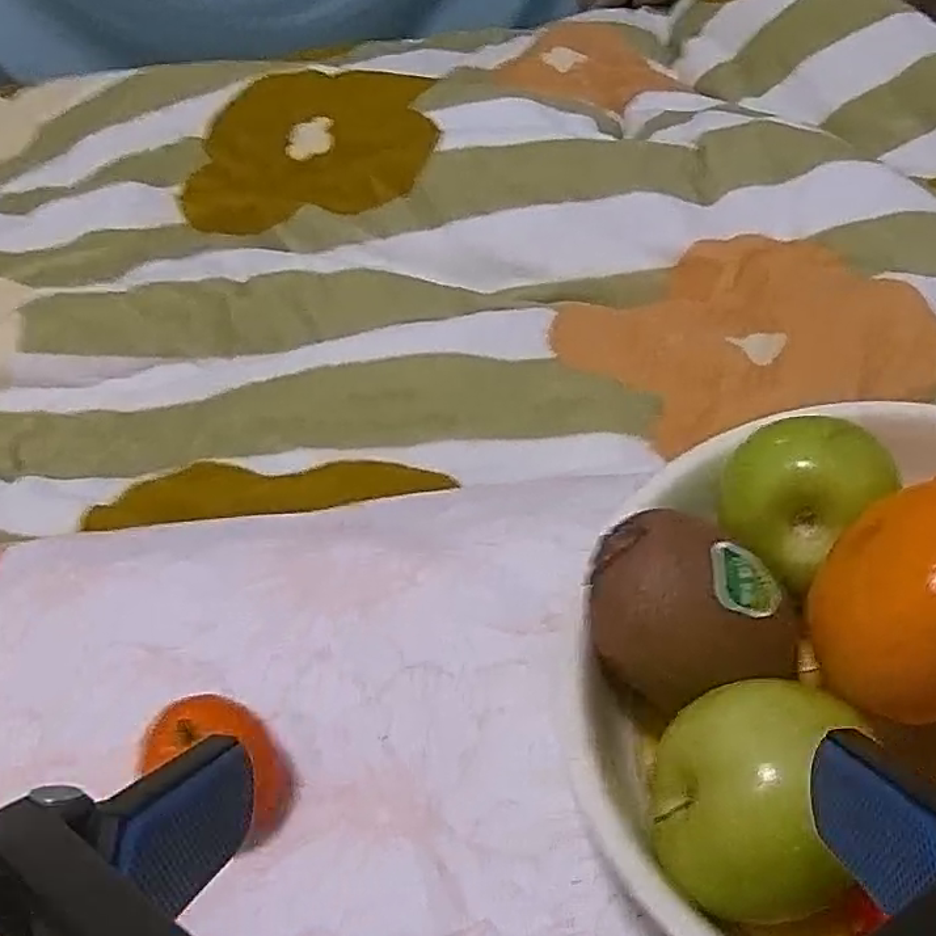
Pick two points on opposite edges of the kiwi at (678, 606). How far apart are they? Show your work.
Real span ≈ 4.7 cm
Edge pixels: (590, 633), (774, 578)
Span in pixels = √((774 - 590)² + (633 - 578)²) = 192 px
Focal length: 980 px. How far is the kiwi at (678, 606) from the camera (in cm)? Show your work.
Distance = focal length · real span / span in pixels = 980 · 4.7 / 192 = 24.0 cm
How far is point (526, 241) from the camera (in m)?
0.74
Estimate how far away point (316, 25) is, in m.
1.28
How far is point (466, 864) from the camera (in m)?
0.24
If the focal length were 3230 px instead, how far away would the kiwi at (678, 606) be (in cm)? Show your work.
Distance = focal length · real span / span in pixels = 3230 · 4.7 / 192 = 79.1 cm
